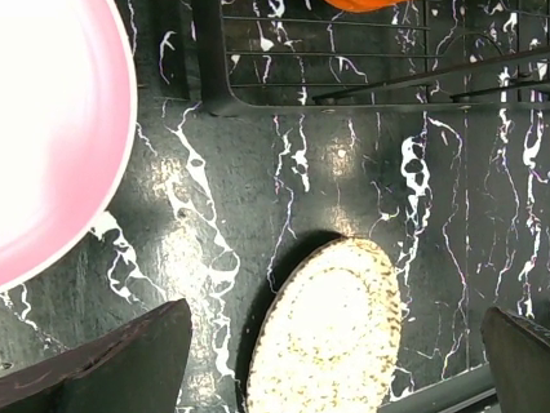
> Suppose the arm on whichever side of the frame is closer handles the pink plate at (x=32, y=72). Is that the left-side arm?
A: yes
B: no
A: yes
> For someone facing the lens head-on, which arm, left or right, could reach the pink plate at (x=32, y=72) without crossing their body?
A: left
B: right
B: right
